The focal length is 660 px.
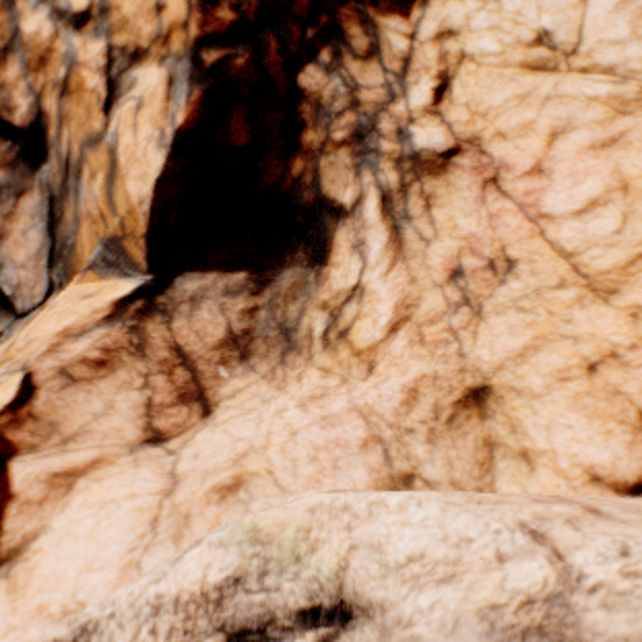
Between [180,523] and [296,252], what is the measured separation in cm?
581

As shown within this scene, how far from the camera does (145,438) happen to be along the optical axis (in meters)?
8.68

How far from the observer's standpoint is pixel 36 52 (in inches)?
523

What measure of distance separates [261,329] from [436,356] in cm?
320

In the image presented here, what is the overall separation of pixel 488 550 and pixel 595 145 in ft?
27.6

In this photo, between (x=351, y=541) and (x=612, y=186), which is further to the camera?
(x=612, y=186)

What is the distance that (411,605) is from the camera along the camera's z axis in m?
3.83

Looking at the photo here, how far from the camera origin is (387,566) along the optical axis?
409 cm

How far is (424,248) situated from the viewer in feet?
33.1

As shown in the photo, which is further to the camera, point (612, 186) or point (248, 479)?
point (612, 186)

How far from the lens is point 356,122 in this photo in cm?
1118

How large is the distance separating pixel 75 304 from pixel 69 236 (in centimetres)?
326

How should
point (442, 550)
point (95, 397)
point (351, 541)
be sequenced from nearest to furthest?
1. point (442, 550)
2. point (351, 541)
3. point (95, 397)

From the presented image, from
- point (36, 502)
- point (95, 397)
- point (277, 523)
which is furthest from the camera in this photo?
point (95, 397)

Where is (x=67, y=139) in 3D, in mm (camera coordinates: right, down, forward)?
(-4622, -3272, 12550)

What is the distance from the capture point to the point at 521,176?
10.1 meters

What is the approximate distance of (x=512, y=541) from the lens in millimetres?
3734

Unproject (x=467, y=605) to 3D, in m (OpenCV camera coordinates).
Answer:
(0.81, 1.56, 3.48)

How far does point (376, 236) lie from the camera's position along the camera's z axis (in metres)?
10.7

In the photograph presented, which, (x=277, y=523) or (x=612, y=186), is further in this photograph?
(x=612, y=186)

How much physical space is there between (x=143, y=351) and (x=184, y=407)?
106cm

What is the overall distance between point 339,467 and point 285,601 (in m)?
3.33

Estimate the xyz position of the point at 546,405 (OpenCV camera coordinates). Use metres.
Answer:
(2.76, 1.06, 7.91)
